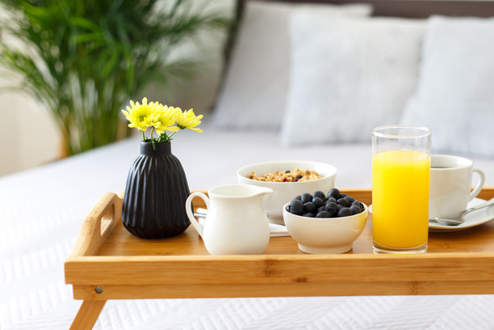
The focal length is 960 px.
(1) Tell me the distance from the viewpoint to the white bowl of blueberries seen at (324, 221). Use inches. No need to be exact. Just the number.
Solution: 44
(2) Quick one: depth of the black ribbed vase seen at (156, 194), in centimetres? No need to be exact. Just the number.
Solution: 119
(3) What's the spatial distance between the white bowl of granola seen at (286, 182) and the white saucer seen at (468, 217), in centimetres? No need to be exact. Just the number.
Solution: 24
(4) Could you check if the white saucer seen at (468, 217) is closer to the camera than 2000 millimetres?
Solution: yes
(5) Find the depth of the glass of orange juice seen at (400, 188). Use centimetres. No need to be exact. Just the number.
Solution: 112
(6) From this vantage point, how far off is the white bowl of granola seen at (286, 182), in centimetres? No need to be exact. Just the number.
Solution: 124
